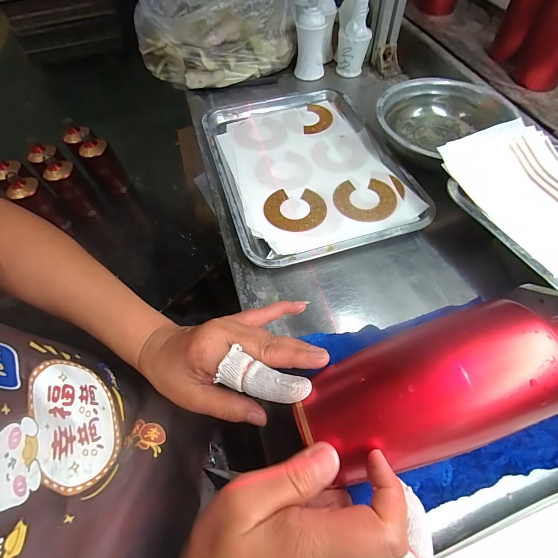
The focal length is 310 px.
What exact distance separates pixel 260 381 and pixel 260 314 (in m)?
0.077

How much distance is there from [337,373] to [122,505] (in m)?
0.157

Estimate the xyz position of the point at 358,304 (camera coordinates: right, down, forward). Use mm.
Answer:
(91, 29, 355)

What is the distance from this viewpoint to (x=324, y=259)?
15.30 inches

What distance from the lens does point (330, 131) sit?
1.699ft

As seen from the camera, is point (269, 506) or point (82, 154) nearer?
point (269, 506)

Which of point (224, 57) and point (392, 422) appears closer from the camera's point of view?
point (392, 422)

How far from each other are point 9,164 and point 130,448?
39.23 inches

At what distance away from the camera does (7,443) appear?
0.519ft

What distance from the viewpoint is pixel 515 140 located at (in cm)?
38.6

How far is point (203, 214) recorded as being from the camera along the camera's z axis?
1225 mm

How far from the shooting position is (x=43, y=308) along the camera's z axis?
0.962 feet

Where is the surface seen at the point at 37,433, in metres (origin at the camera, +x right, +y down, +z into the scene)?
(-0.137, 0.088, 0.177)

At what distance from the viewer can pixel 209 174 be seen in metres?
0.469

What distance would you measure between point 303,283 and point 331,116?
0.345 meters

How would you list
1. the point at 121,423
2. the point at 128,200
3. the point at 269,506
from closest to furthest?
the point at 269,506 < the point at 121,423 < the point at 128,200

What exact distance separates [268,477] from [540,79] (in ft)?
2.398

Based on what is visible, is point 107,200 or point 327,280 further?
point 107,200

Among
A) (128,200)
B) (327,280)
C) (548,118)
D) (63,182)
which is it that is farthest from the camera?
(128,200)

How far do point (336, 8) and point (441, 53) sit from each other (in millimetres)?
221

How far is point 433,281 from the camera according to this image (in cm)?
37.2

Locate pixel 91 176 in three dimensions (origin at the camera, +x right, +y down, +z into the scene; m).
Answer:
(-0.548, -0.300, 0.906)

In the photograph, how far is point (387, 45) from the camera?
1.989 feet
